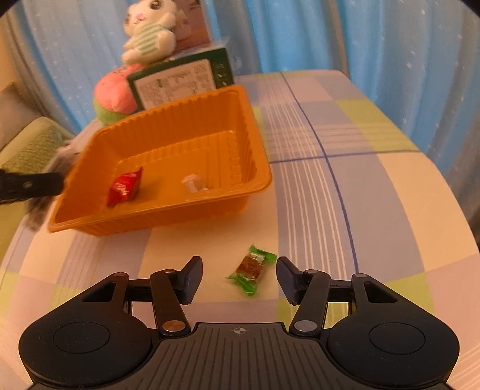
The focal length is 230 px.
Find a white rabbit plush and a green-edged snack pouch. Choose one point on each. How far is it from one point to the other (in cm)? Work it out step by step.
White rabbit plush: at (149, 30), depth ≈ 30.3 cm
Green-edged snack pouch: at (250, 270), depth ≈ 19.3 cm
Offset in the image plane ≈ 43.5 cm
Depth offset = 30.3 − 19.3 = 11.0 cm
Straight-line distance = √(offset in the image plane² + depth offset²) = √(43.5² + 11.0²) = 44.9 cm
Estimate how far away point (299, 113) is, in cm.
35.6
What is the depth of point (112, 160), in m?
0.344
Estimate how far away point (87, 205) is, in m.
0.270
